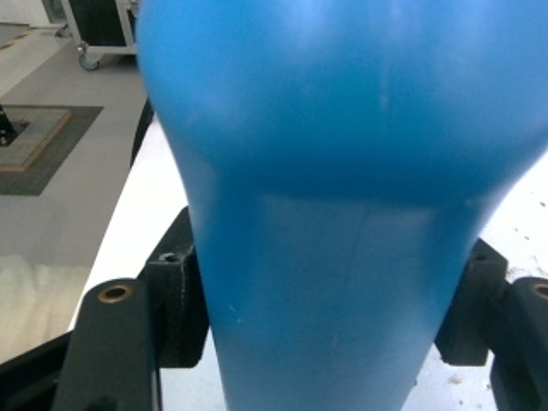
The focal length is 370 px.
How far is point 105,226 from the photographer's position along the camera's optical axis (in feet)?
3.608

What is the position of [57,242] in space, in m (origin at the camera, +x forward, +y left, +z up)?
(1.056, 0.616, -0.105)

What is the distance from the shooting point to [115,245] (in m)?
0.226

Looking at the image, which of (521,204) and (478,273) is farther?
(521,204)

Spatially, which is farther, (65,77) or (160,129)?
(65,77)

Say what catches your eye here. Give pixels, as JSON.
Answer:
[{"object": "bottle", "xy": [358, 197]}]

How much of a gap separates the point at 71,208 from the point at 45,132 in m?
0.505

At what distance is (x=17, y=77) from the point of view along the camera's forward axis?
1.827 meters

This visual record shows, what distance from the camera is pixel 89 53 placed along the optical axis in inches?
73.39

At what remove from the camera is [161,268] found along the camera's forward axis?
0.073m

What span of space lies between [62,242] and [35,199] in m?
0.240

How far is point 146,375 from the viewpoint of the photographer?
49 millimetres

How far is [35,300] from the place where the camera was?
1.052ft

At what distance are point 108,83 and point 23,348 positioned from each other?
1756 mm

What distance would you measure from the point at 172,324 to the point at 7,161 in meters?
1.571

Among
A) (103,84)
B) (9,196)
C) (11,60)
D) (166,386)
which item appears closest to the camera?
(166,386)

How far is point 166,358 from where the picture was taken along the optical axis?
7.5 centimetres

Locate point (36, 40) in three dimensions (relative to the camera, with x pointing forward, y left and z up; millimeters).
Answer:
(2201, 1411, 985)
